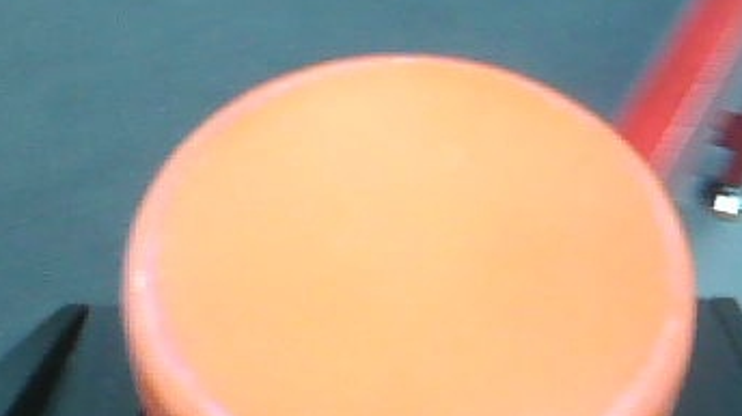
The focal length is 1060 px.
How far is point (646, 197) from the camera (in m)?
0.093
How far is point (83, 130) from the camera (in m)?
0.505
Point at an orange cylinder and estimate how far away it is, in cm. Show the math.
Location: (408, 285)
Endpoints: (130, 343), (689, 343)
Apparent size = 689 − 130 = 559 px
Real size ≈ 4.3 cm
Distance from the camera = focal length × real size ÷ apparent size = 1060 × 4.3 ÷ 559 = 8.2 cm
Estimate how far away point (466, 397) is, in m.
0.079
